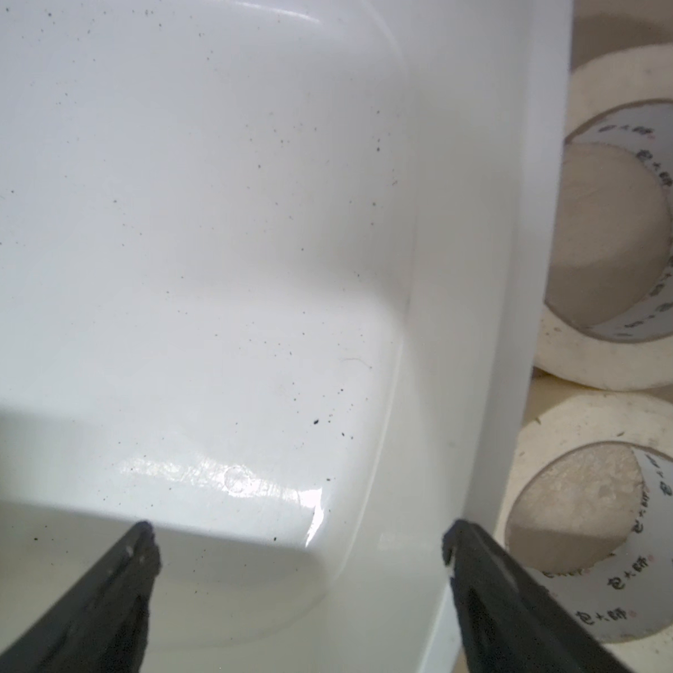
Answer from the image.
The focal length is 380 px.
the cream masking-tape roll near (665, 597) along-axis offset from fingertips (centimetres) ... 4
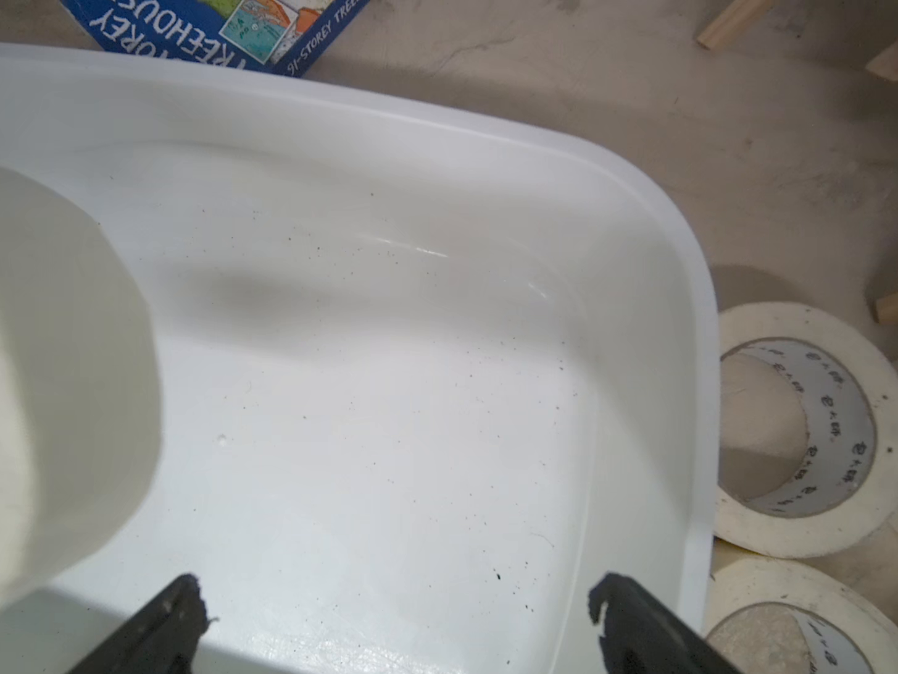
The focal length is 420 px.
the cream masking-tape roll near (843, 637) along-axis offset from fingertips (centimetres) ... 6
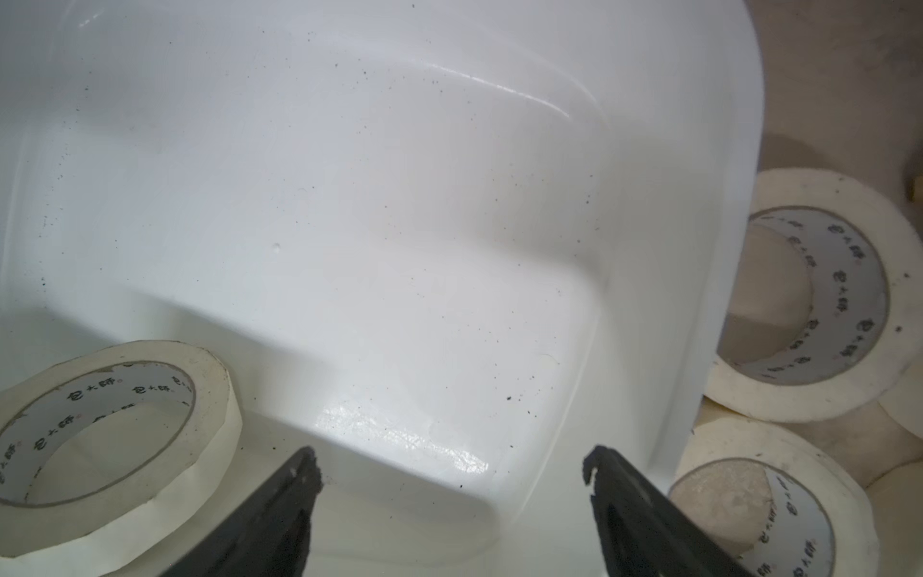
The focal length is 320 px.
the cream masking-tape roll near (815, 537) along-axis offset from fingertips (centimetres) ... 3
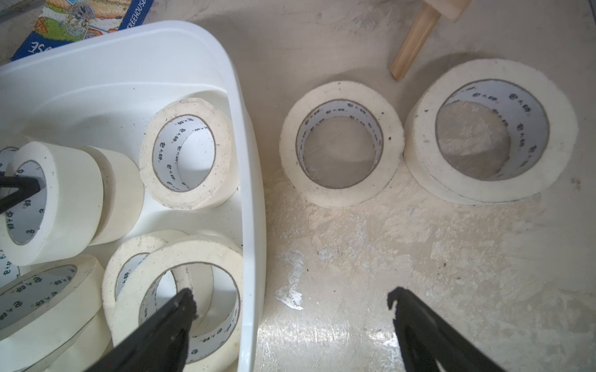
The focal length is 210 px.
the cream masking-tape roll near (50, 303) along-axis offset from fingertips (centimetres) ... 7
